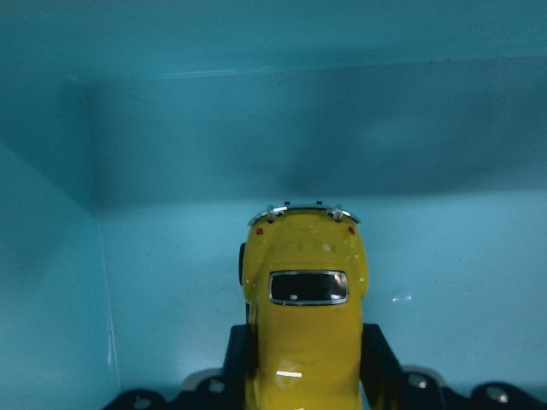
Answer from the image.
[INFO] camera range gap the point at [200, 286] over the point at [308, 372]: 7.0 centimeters.
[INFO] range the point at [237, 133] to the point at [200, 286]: 8.0 centimeters.
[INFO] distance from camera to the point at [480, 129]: 18.1 centimeters.
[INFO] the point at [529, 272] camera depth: 19.0 centimeters.
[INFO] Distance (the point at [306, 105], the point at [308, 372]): 11.5 centimeters.
